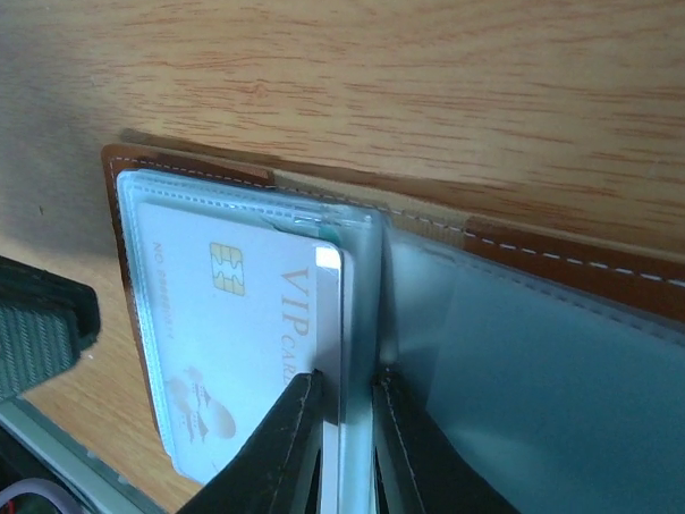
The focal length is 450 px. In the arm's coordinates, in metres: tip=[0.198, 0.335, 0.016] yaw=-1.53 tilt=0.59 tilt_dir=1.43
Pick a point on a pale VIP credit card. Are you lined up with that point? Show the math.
Pale VIP credit card: pixel (238, 301)
Going straight down, the gripper lands at: (347, 396)
Offset right in the image ≈ -0.028 m
Offset up in the image ≈ 0.015 m
Image right, in the arm's axes = (cos(yaw), sin(yaw)) = (cos(-1.53), sin(-1.53)) = (0.041, -0.999)
Image up, in the arm's axes = (-sin(yaw), cos(yaw)) = (0.999, 0.041)
Move = offset right × image right + offset up × image up = -0.028 × (0.041, -0.999) + 0.015 × (0.999, 0.041) = (0.014, 0.029) m
Goal = tip + move = (0.198, 0.335) + (0.014, 0.029) = (0.212, 0.364) m
Distance to move = √(0.014² + 0.029²) = 0.032 m
Lined up (within 0.02 m)? 0.032 ≥ 0.02, so no
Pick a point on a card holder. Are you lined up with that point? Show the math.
Card holder: pixel (513, 326)
Going straight down, the gripper lands at: (347, 396)
Offset right in the image ≈ 0.031 m
Offset up in the image ≈ 0.026 m
Image right, in the arm's axes = (cos(yaw), sin(yaw)) = (cos(-1.53), sin(-1.53)) = (0.041, -0.999)
Image up, in the arm's axes = (-sin(yaw), cos(yaw)) = (0.999, 0.041)
Move = offset right × image right + offset up × image up = 0.031 × (0.041, -0.999) + 0.026 × (0.999, 0.041) = (0.027, -0.030) m
Goal = tip + move = (0.198, 0.335) + (0.027, -0.030) = (0.225, 0.305) m
Distance to move = √(0.027² + (-0.030)²) = 0.040 m
Lined up (within 0.02 m)? 0.040 ≥ 0.02, so no
